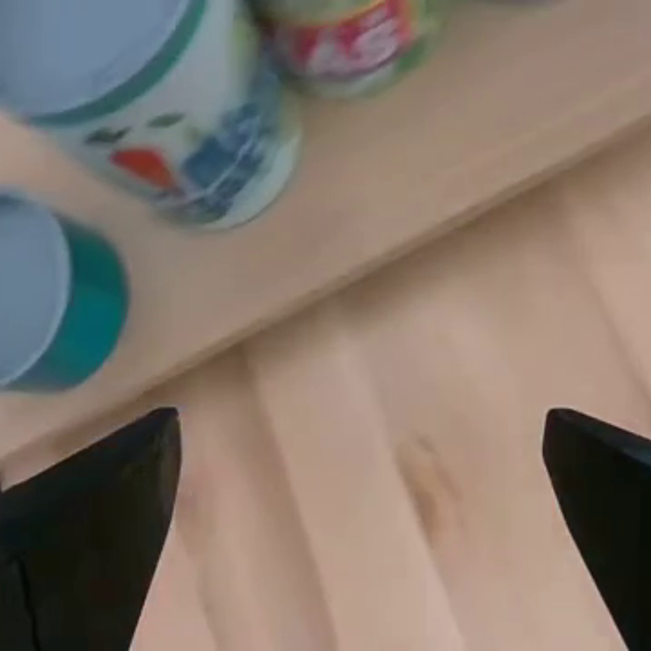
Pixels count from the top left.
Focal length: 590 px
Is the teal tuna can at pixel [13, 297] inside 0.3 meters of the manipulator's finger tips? yes
